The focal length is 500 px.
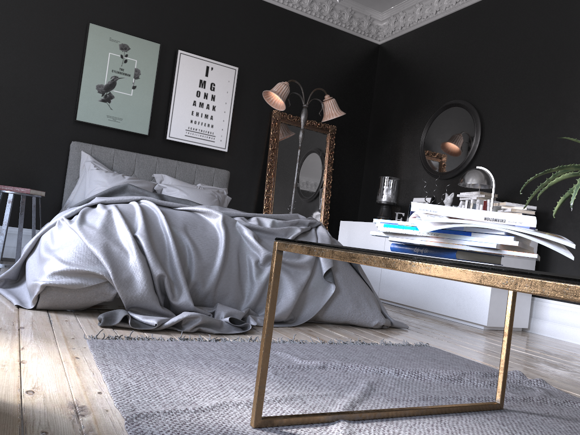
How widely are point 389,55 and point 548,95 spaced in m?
2.73

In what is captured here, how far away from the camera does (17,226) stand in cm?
515

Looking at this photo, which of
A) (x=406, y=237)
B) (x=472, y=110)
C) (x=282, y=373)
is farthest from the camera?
(x=472, y=110)

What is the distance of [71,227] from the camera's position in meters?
2.96

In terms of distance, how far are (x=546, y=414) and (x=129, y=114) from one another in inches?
196

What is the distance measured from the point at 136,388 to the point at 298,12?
5.99 metres

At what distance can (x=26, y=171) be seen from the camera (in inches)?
204

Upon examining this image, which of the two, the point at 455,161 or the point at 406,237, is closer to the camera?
the point at 406,237

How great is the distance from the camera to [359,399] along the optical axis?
72.9 inches

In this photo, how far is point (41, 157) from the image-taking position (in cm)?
523

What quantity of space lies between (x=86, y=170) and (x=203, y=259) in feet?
8.59

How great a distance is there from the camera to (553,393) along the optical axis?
92.9 inches

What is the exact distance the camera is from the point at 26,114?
5152 mm

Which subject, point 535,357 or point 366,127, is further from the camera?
point 366,127

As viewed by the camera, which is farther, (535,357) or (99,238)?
(535,357)

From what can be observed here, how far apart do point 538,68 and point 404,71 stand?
6.75 feet

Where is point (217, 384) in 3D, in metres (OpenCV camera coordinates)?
(-0.27, 0.57, 1.83)

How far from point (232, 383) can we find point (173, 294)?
3.75 feet

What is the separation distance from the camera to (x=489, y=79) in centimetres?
544

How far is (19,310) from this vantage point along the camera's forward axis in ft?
8.89

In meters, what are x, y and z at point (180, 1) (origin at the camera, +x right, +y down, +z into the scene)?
(-1.28, -2.64, 5.86)

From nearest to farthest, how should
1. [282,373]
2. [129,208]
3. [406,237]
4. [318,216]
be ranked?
1. [406,237]
2. [282,373]
3. [129,208]
4. [318,216]

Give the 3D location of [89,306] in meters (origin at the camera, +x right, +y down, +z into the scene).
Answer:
(-1.13, 0.44, 2.84)
